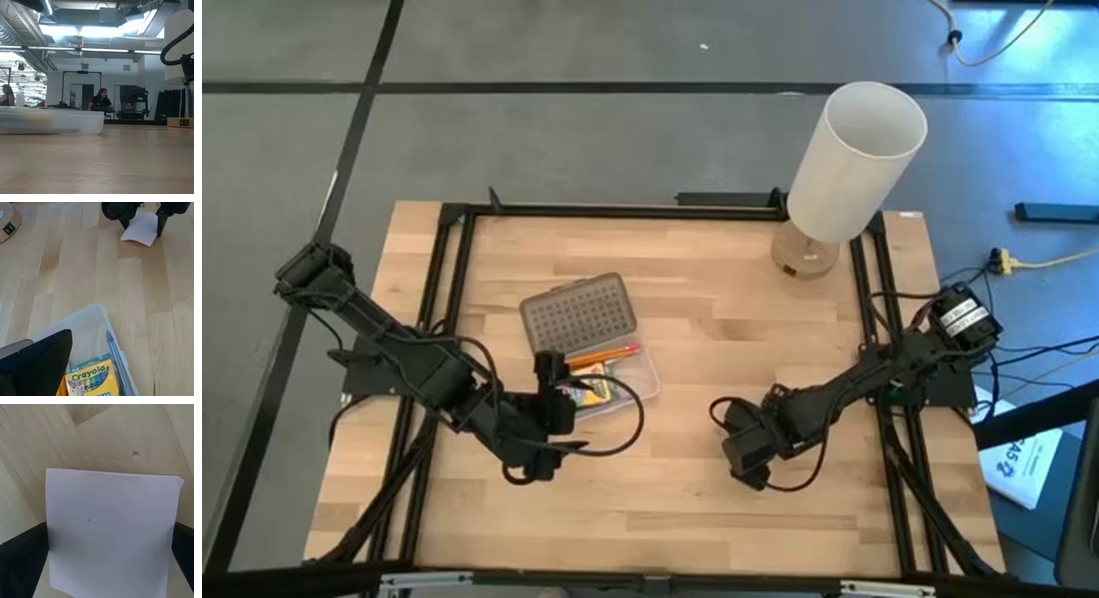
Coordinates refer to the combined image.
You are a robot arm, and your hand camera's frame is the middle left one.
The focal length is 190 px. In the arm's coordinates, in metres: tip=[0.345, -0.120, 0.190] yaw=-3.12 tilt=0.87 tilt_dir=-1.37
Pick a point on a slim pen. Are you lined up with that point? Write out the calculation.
Slim pen: at (115, 353)
Spot straight below the gripper: (157, 384)
Offset right in the image ≈ -0.062 m
Offset up in the image ≈ 0.046 m
Image right, in the arm's axes = (cos(yaw), sin(yaw)) = (cos(-3.12), sin(-3.12)) = (-1.000, -0.022)
Image up, in the arm's axes = (-sin(yaw), cos(yaw)) = (0.022, -1.000)
Move = offset right × image right + offset up × image up = -0.062 × (-1.000, -0.022) + 0.046 × (0.022, -1.000) = (0.063, -0.045) m
Goal = tip + move = (0.345, -0.120) + (0.063, -0.045) = (0.408, -0.165) m
Length of the move = √(0.063² + (-0.045)²) = 0.077 m
Lined up (within 0.02 m)? 0.077 ≥ 0.02, so no
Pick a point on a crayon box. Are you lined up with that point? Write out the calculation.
Crayon box: at (91, 387)
Spot straight below the gripper: (157, 384)
Offset right in the image ≈ -0.089 m
Offset up in the image ≈ -0.007 m
Image right, in the arm's axes = (cos(yaw), sin(yaw)) = (cos(-3.12), sin(-3.12)) = (-1.000, -0.022)
Image up, in the arm's axes = (-sin(yaw), cos(yaw)) = (0.022, -1.000)
Move = offset right × image right + offset up × image up = -0.089 × (-1.000, -0.022) + (-0.007) × (0.022, -1.000) = (0.089, 0.009) m
Goal = tip + move = (0.345, -0.120) + (0.089, 0.009) = (0.434, -0.111) m
Length of the move = √(0.089² + 0.009²) = 0.089 m
Lined up (within 0.02 m)? 0.089 ≥ 0.02, so no
